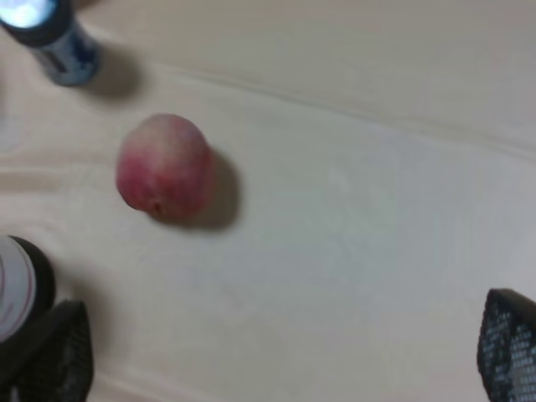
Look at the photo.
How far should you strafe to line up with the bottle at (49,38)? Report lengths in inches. left by 6 inches
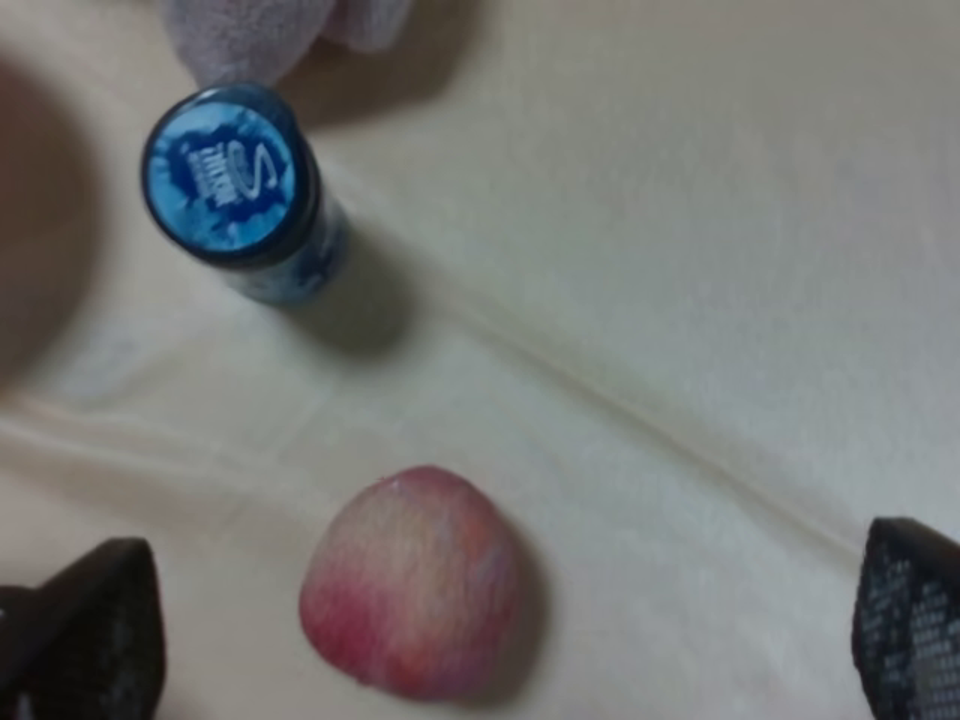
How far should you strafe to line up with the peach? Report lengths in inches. left by 1 inch
